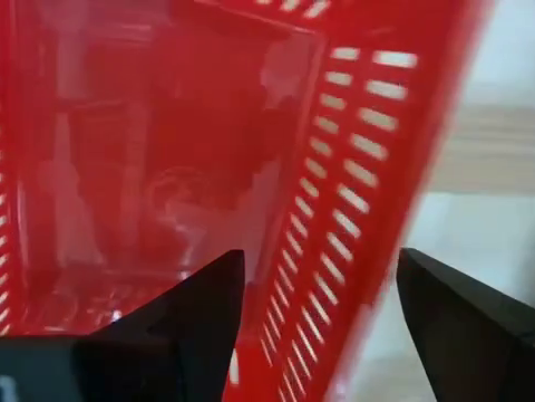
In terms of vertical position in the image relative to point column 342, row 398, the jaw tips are further up.
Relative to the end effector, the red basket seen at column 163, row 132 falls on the left.
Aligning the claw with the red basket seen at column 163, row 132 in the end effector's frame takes 5.9 centimetres to the left and 3.1 centimetres up.
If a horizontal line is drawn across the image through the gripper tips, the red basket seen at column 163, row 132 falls above it.
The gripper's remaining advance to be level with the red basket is 4.9 centimetres.
